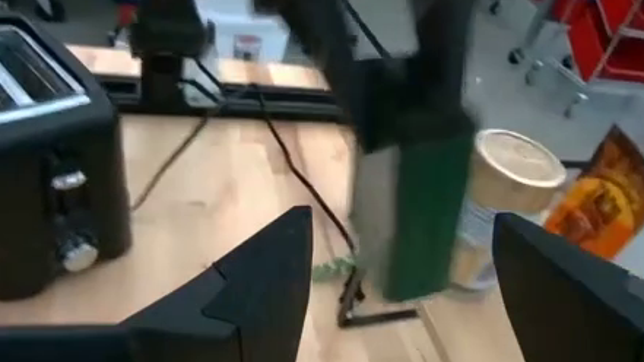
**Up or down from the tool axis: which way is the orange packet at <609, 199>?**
down

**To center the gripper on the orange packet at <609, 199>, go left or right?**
right

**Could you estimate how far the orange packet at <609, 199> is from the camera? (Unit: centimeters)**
33.7

